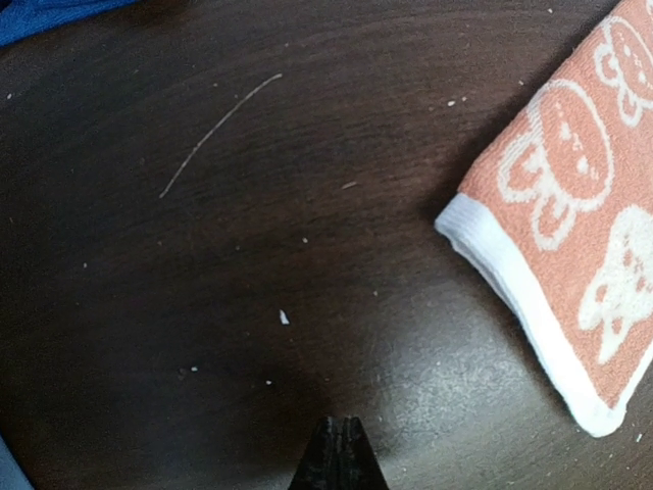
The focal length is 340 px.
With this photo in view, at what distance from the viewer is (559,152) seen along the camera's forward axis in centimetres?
9.9

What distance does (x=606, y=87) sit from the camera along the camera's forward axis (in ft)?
0.333

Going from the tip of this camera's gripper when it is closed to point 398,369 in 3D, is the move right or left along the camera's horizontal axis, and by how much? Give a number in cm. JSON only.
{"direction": "right", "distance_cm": 1.9}

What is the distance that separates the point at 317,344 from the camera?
0.102 m

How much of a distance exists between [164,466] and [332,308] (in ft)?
0.285

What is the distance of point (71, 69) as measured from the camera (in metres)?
0.093

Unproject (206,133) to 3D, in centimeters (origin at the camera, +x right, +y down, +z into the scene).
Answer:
(-4.1, -3.8, 9.9)

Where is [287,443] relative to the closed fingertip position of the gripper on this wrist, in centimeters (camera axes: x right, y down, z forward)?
(-1.7, 1.0, 0.9)

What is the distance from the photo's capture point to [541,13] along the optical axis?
0.350 ft

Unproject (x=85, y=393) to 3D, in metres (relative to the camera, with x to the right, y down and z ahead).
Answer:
(-0.092, 0.051, 0.097)

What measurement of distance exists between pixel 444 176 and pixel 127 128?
10.7cm

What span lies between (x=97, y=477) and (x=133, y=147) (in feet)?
0.427

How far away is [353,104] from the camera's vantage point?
0.334 feet

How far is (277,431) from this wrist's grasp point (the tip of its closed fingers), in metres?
0.023

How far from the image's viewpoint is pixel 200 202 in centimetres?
9.9

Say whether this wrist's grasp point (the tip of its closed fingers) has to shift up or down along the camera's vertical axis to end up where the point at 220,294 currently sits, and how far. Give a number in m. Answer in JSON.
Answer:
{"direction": "up", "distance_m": 0.041}

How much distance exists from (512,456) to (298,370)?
9.4 cm

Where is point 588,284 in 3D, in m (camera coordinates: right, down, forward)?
(0.092, 0.011, 0.101)

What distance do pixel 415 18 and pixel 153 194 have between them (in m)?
0.110

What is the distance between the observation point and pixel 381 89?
4.03 inches

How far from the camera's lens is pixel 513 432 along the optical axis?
108 millimetres

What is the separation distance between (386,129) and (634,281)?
119 mm
